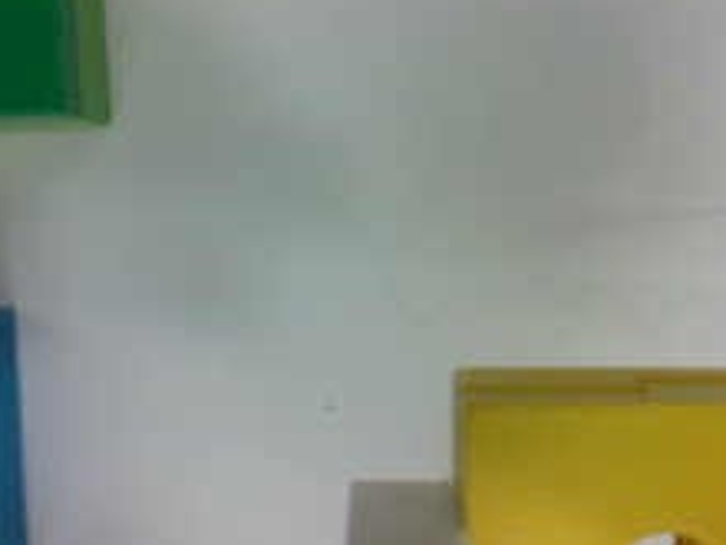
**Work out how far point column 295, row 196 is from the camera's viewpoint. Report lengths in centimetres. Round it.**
22 cm

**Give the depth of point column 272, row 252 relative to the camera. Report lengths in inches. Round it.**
9 in

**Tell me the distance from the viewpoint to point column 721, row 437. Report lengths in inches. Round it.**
4 in

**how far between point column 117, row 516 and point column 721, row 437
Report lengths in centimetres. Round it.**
15 cm

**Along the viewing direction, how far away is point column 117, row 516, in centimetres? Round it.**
23 cm

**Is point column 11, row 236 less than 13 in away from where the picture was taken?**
yep

